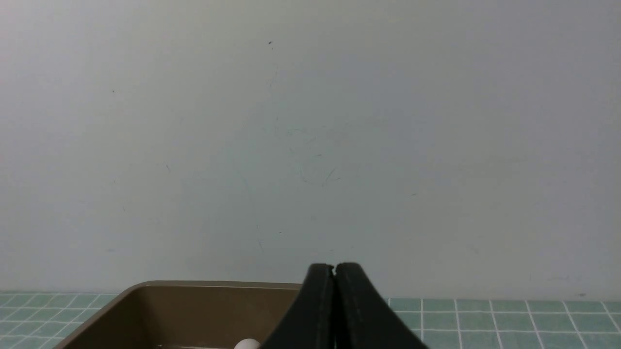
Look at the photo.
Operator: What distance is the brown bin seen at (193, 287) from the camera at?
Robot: It's roughly 60.8 cm from the lens.
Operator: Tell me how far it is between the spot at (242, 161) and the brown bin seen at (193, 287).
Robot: The distance is about 19.3 cm.
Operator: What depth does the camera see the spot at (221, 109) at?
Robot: The spot at (221, 109) sits about 63.8 cm away.
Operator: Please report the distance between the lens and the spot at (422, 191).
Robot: It's roughly 62.3 cm from the lens.
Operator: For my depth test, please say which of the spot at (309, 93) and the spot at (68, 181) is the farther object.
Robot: The spot at (68, 181), I'd say.
